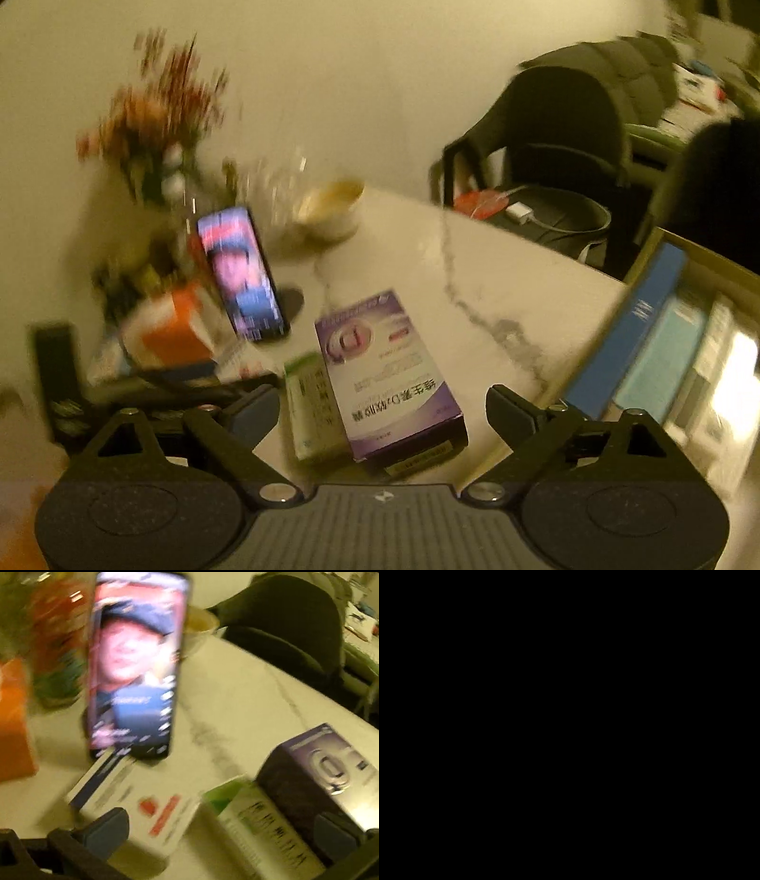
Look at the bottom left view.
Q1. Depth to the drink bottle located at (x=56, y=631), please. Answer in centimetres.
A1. 21.9 cm

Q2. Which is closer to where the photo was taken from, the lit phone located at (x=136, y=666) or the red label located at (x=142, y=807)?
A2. the red label

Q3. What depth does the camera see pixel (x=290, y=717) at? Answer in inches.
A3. 13.8 in

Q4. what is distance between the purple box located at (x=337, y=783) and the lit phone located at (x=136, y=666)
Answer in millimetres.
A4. 174 mm

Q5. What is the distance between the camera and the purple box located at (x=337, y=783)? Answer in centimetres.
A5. 19.0 cm

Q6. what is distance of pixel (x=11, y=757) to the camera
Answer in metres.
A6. 0.190 m

